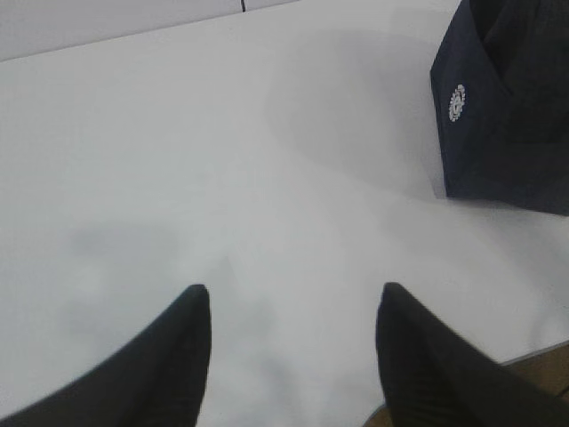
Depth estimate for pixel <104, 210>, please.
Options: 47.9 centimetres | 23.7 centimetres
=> 47.9 centimetres
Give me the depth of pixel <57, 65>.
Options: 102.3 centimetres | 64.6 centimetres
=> 64.6 centimetres
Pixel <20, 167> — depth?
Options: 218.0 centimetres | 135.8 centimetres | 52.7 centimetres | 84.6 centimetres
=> 52.7 centimetres
